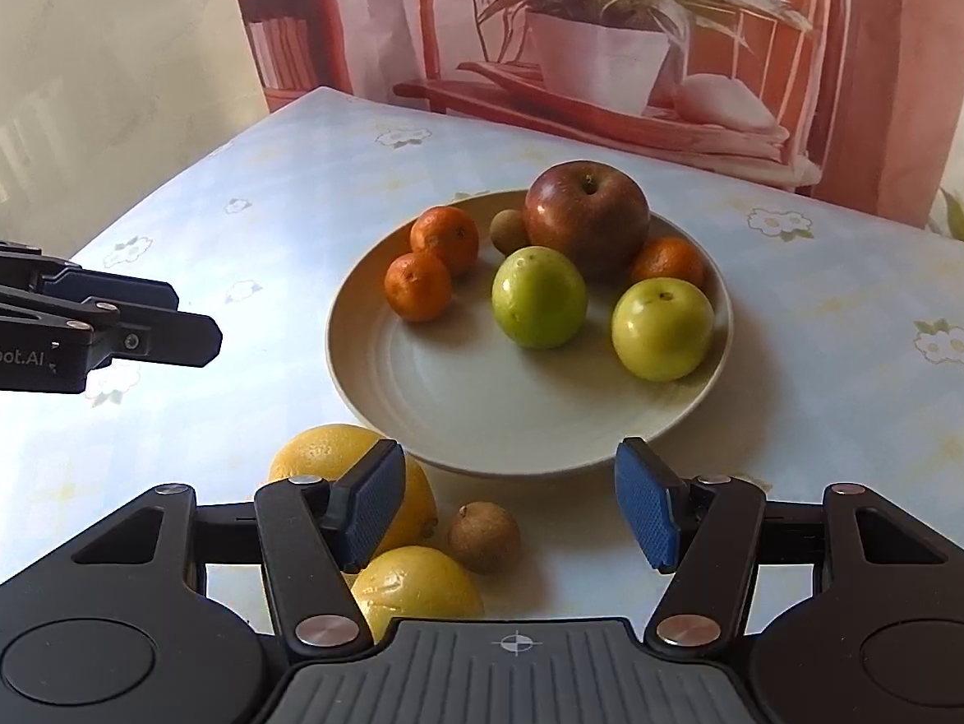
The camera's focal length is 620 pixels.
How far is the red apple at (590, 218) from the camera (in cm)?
32.0
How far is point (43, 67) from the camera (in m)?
0.757
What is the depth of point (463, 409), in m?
0.277
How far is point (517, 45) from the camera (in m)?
0.566
